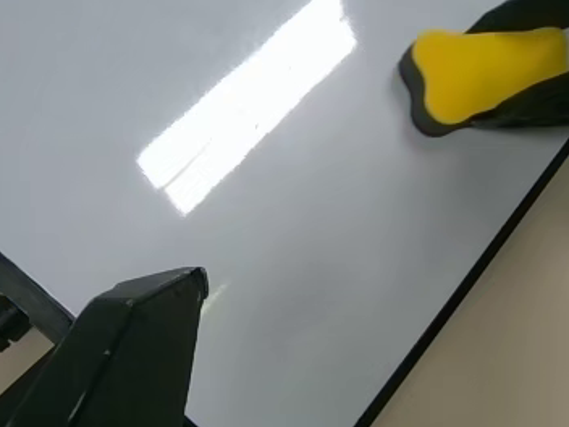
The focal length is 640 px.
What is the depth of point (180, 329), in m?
0.09
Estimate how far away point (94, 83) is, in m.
0.20
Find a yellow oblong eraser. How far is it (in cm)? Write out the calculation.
Pixel: (456, 75)
Opposite edges: (411, 95), (542, 27)
Size in pixels = √((542 - 411)² + (95 - 27)²) = 148 px
True size ≈ 5.8 cm
Distance from the camera = focal length × true size / size in pixels = 640 × 5.8 / 148 = 25.1 cm
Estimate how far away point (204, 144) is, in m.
0.21
